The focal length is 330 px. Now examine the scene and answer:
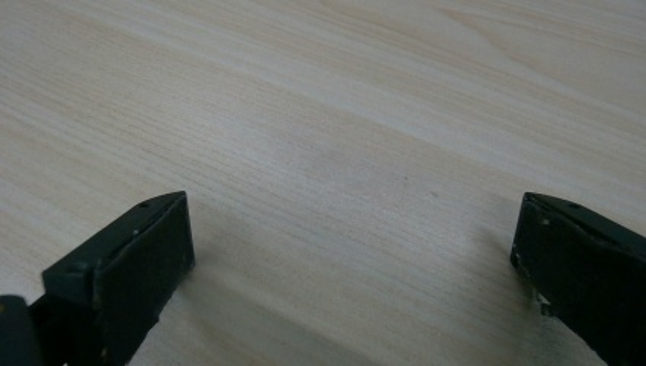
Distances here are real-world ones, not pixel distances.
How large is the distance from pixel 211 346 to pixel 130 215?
1.73 inches

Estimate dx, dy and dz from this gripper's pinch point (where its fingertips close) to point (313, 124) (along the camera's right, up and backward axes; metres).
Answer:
(-0.012, 0.028, -0.009)

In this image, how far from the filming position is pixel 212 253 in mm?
101

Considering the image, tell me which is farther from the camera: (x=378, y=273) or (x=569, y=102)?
(x=569, y=102)

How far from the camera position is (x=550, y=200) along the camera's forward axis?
0.256ft

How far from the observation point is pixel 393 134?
12.0 centimetres

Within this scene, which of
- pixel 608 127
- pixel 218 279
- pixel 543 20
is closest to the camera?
pixel 218 279

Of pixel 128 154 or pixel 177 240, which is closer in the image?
pixel 177 240

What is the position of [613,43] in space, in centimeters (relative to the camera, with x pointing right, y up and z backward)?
(12.3, 5.9, -14.0)

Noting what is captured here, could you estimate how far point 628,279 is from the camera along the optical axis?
0.186ft

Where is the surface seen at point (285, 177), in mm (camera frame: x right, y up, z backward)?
(-12, 2, -112)

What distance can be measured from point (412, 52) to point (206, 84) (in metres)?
0.084

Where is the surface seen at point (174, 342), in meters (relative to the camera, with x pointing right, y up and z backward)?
(-0.041, -0.044, -0.090)

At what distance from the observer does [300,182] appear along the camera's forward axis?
112 mm

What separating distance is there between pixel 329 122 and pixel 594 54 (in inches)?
4.57

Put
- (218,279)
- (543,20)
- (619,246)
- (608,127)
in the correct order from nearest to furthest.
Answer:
(619,246) < (218,279) < (608,127) < (543,20)

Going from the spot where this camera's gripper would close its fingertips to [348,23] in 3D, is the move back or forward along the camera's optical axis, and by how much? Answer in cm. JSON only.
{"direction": "forward", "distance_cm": 3.2}

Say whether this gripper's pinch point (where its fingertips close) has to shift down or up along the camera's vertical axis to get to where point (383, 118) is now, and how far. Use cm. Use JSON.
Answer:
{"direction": "up", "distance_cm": 3.0}

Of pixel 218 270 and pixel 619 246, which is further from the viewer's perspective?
pixel 218 270

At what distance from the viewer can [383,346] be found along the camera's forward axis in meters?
0.090

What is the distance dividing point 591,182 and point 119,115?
0.169 metres

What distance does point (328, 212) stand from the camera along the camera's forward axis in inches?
4.22

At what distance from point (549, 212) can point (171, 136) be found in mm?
117

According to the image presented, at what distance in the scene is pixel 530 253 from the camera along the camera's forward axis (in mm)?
80

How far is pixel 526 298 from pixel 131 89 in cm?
15.4

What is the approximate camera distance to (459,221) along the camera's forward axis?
0.347 feet

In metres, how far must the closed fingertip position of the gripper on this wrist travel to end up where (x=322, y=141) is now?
0.024
